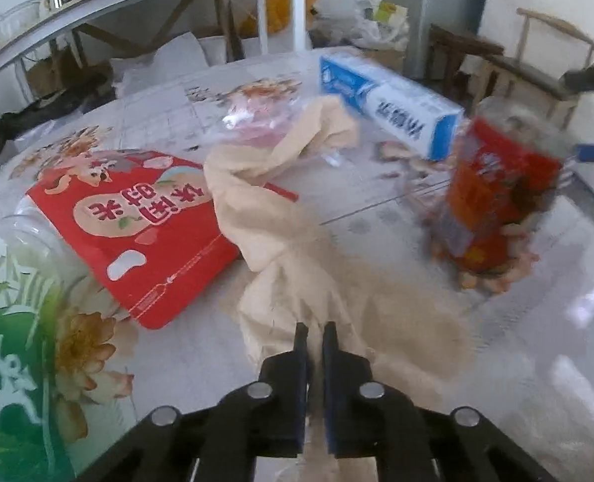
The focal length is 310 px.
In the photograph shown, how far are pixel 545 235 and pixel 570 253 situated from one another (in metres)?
0.03

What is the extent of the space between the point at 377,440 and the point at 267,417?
0.03m

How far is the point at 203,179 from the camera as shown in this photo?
0.22 meters

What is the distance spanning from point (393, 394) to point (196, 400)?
0.320 ft

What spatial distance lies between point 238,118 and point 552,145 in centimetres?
25.5

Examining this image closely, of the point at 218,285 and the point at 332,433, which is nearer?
the point at 332,433

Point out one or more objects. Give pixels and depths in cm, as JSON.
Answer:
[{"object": "beige tissue", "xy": [295, 258], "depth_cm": 14.2}, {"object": "tabletop", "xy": [564, 338], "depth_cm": 12.6}]

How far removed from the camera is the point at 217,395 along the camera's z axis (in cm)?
12.7

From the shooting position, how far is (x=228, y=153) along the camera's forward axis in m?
0.20

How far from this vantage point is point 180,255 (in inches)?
6.14

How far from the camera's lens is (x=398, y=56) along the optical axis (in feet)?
4.24

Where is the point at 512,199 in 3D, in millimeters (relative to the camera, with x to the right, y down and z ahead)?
(101, -21, 118)

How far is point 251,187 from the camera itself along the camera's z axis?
17.7 centimetres

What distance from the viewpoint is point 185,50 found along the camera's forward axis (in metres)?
1.04

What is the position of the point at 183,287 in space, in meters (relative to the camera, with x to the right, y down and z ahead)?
(-0.058, 0.023, 0.146)

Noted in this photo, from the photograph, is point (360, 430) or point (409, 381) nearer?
point (360, 430)

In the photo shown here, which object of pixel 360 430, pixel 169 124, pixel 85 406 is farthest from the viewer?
pixel 169 124

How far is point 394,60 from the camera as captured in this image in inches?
51.10
